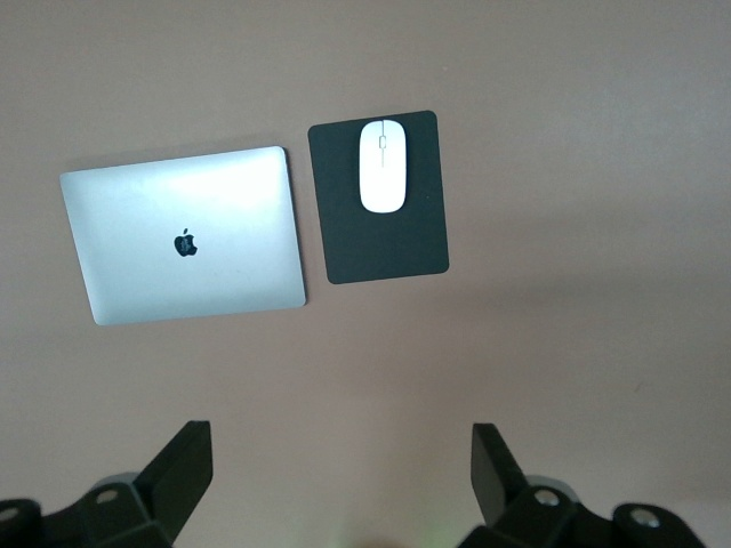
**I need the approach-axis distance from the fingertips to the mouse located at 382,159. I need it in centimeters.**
39.8 cm.

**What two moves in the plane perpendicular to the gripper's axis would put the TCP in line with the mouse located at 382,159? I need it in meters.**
0.026 m to the right, 0.175 m up.

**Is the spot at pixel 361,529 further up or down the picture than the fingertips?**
Down.

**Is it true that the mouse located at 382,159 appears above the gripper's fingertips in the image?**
Yes.

